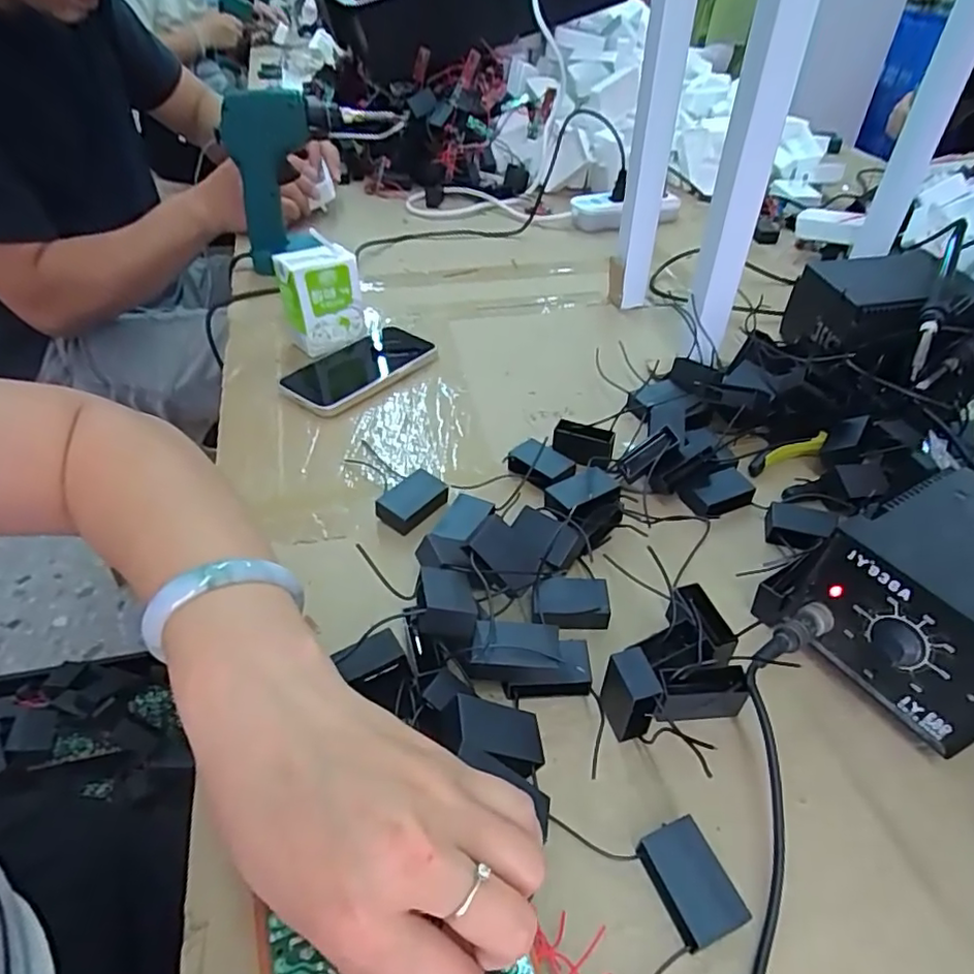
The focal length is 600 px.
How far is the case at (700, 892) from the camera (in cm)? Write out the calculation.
Endpoints: (658, 827), (723, 938)
True span ≈ 5.9 cm
Span in pixels = √((723 − 658)² + (938 − 827)²) = 129 px
Distance from the camera = focal length × true span ÷ span in pixels = 600 × 5.9 ÷ 129 = 27.4 cm
